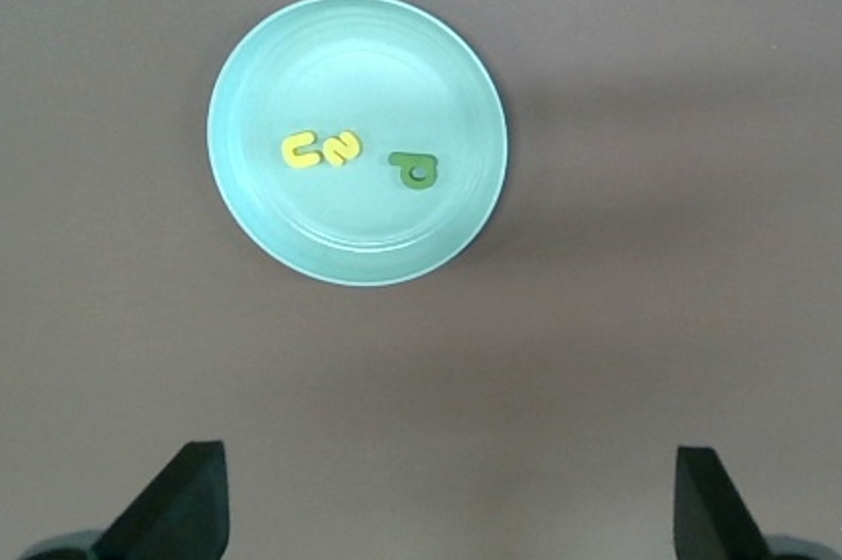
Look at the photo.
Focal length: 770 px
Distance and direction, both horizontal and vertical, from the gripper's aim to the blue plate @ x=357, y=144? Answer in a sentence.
The sideways and vertical offset from the gripper's axis to the blue plate is 9.0 centimeters to the left and 4.7 centimeters up.
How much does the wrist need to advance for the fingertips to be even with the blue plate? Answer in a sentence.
The gripper's remaining advance to be level with the blue plate is 36.9 centimeters.
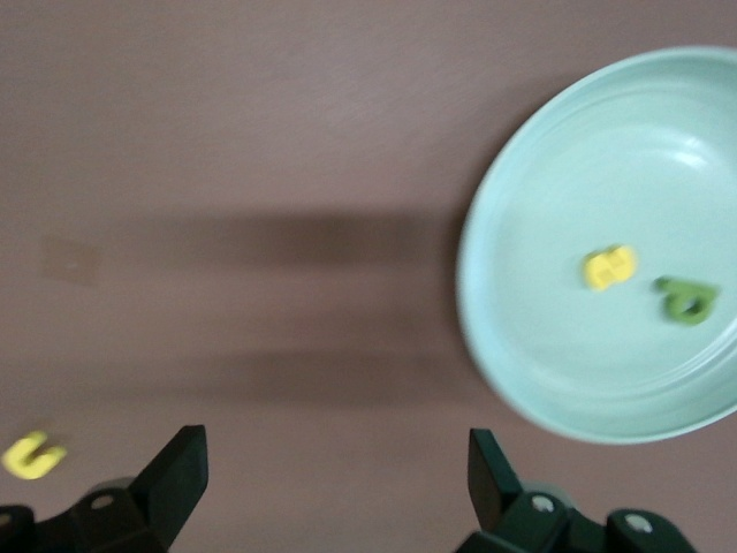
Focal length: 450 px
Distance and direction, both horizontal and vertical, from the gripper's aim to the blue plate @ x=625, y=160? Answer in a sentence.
The sideways and vertical offset from the gripper's axis to the blue plate is 14.2 centimeters to the right and 11.2 centimeters up.
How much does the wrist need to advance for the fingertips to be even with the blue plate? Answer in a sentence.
The gripper's remaining advance to be level with the blue plate is 7.5 centimeters.
